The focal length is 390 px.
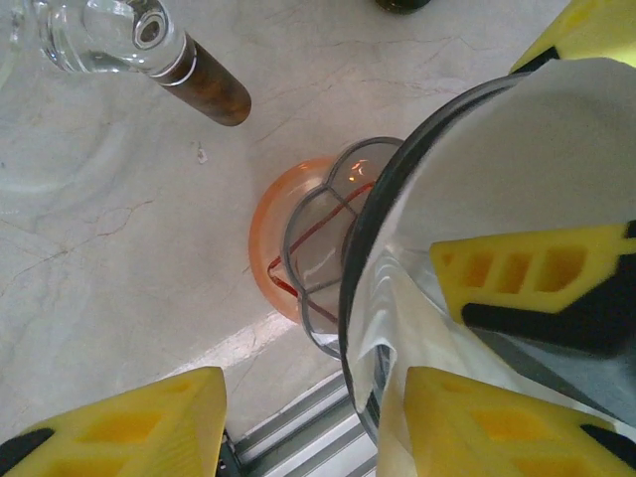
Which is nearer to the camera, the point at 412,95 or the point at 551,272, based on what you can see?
the point at 551,272

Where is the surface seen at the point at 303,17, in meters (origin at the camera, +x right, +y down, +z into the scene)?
(-0.005, -0.132, 0.230)

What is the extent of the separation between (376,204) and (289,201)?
15.6cm

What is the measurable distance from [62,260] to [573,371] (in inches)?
8.84

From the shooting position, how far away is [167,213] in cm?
21.8

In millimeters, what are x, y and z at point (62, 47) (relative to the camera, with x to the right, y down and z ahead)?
(-74, -57, 113)

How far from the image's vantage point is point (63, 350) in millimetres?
209

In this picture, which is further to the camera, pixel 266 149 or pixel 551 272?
pixel 266 149

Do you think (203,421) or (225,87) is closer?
(203,421)

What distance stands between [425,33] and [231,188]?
165 mm

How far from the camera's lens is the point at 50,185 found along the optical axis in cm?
19.9

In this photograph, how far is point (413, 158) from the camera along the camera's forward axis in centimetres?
8.4

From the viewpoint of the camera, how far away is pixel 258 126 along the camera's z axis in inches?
9.00

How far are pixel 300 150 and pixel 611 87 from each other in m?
0.172

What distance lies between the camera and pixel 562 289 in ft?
0.244

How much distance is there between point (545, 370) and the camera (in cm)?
8.5

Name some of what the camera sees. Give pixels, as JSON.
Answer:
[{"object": "coffee filter", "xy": [518, 170]}]

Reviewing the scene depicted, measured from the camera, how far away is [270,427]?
0.252 meters
